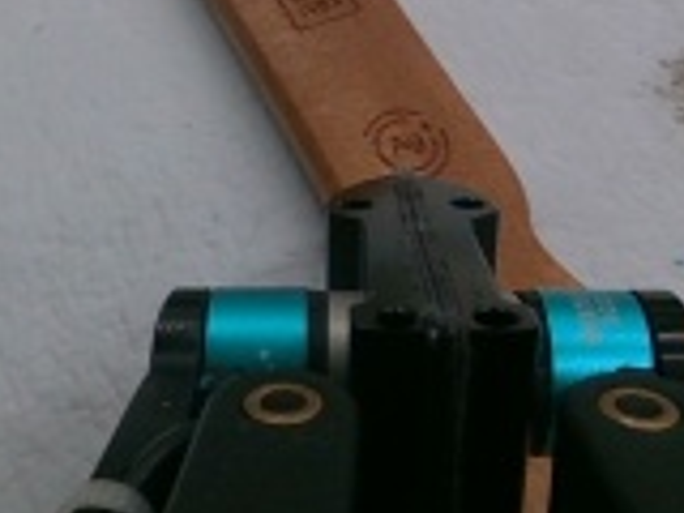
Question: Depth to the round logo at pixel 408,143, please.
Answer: 129 millimeters.

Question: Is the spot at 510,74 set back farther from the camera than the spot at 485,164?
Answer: Yep.

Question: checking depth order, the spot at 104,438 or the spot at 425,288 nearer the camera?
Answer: The spot at 425,288.

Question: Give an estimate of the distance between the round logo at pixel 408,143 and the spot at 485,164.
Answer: 12 millimeters.

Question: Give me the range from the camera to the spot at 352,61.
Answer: 136 millimeters.

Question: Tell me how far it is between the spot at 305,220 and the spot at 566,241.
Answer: 37 millimeters.

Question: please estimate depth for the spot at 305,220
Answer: 131 millimeters.

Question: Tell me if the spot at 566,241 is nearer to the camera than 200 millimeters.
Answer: Yep.

